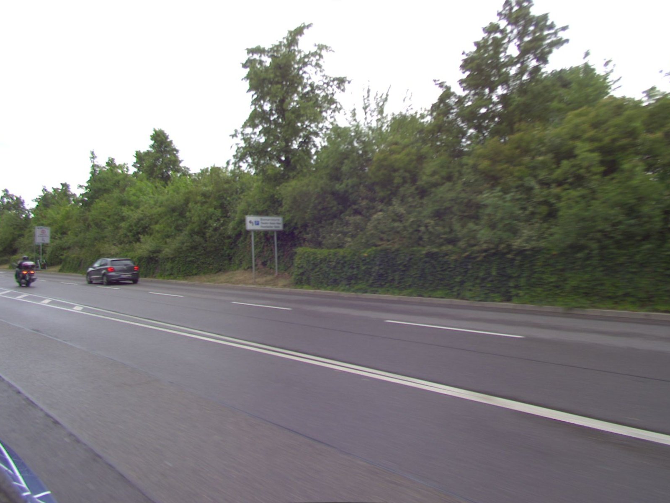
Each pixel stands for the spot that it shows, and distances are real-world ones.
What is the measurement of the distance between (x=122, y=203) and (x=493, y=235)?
102ft

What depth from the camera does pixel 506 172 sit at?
13.0 m

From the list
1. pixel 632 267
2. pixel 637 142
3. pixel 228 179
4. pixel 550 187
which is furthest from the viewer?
pixel 228 179

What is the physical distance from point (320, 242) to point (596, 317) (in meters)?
10.1

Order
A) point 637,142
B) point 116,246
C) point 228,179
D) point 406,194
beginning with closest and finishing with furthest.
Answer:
point 637,142
point 406,194
point 228,179
point 116,246

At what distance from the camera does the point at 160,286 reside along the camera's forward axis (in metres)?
22.4

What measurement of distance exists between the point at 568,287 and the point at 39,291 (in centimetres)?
2219

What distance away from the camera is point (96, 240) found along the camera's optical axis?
3338cm

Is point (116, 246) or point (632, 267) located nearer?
point (632, 267)

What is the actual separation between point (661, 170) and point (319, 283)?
1074 cm

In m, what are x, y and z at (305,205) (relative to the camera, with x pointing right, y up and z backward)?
(-1.22, 1.89, -17.49)

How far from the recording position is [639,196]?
9.60 meters

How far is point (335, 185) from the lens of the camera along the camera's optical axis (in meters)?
17.6

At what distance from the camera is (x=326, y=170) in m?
18.4

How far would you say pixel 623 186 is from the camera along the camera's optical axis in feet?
31.8

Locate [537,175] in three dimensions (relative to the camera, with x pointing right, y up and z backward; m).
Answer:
(5.80, 2.12, -11.93)

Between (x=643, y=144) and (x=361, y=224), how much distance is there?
8.91 meters

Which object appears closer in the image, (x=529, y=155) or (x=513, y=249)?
(x=513, y=249)

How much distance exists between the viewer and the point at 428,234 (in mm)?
13516

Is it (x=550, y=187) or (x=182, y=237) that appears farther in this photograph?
(x=182, y=237)

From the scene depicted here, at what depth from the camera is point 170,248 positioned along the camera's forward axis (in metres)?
24.4

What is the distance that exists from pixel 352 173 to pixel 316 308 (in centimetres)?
677

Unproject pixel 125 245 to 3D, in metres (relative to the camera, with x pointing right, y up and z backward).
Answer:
(-15.20, 0.47, -30.50)
